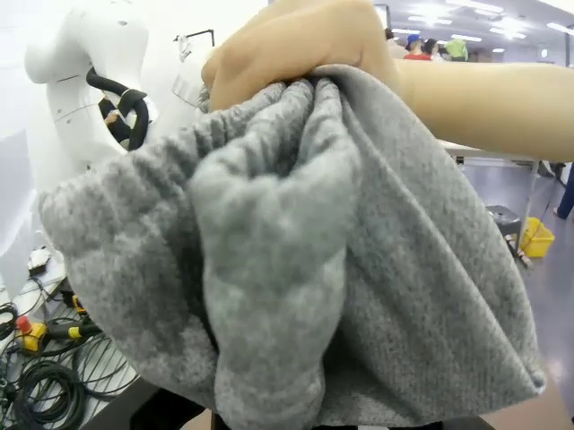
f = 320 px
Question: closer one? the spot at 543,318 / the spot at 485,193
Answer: spot at 543,318

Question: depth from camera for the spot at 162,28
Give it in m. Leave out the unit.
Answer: 2.66

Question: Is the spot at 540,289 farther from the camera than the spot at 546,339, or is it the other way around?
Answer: spot at 540,289

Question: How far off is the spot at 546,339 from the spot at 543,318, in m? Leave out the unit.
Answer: 0.19

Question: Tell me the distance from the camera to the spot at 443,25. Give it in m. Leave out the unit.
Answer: 4.93

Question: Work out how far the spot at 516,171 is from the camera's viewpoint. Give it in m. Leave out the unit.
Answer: 3.59

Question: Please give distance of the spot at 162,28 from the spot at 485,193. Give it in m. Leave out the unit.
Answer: 3.71

